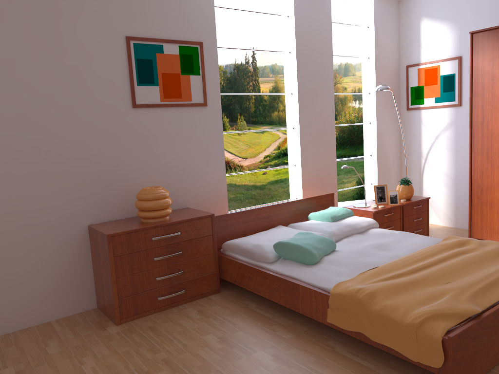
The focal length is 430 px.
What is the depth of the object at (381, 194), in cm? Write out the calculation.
Endpoints: (380, 185), (382, 204)
Real span ≈ 19.3 cm
Span in pixels = √((382 - 380)² + (204 - 185)²) = 19 px
Depth = focal length · real span / span in pixels = 430 · 19.3 / 19 = 436.8 cm
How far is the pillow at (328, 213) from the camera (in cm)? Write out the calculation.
Endpoints: (309, 214), (353, 214)
Real span ≈ 40.1 cm
Span in pixels = 353 - 309 = 44 px
Depth = focal length · real span / span in pixels = 430 · 40.1 / 44 = 391.9 cm
